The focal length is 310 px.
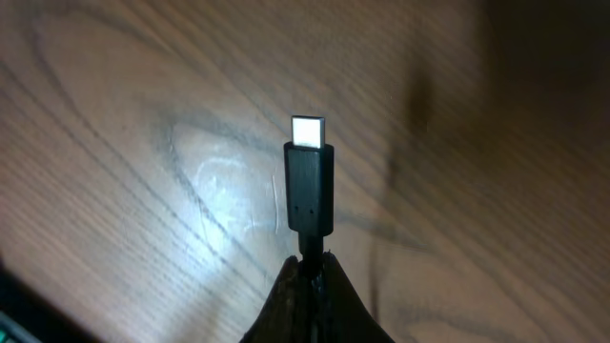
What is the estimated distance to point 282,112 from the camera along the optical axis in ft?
0.598

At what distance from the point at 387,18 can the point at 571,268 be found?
176 millimetres

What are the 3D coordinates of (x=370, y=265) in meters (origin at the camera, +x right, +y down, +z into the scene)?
(0.042, 0.059, 0.190)

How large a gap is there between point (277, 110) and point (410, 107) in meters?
0.076

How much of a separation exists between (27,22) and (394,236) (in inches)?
10.36

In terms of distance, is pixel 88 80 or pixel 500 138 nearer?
pixel 500 138

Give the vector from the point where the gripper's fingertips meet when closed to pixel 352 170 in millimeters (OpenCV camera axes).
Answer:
(30, -35, 88)

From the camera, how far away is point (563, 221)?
17.3cm

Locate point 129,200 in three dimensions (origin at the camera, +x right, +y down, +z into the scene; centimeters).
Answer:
(-11.3, 2.0, 20.1)

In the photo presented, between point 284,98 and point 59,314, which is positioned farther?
point 59,314

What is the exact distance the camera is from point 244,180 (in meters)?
0.191

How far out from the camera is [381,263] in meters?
0.189

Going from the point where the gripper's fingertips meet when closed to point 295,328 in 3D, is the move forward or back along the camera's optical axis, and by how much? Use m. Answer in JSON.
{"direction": "back", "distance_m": 0.037}

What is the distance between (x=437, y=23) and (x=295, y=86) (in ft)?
0.274

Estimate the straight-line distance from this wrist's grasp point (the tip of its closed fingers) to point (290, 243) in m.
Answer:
0.100

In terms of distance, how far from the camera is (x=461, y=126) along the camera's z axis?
6.79 inches

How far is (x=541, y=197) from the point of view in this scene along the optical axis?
0.568ft

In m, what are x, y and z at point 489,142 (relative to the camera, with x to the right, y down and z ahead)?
(0.105, -0.015, 0.172)

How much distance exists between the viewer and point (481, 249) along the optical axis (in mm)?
181

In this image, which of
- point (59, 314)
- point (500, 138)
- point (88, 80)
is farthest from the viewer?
point (59, 314)

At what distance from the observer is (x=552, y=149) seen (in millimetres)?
169

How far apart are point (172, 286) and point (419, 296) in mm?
160

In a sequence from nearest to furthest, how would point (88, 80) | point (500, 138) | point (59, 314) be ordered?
point (500, 138)
point (88, 80)
point (59, 314)

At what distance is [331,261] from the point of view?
0.087 meters

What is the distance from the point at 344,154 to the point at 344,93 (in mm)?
35

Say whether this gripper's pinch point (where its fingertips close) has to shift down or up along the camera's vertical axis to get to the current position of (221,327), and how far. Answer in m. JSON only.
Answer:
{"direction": "down", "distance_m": 0.071}
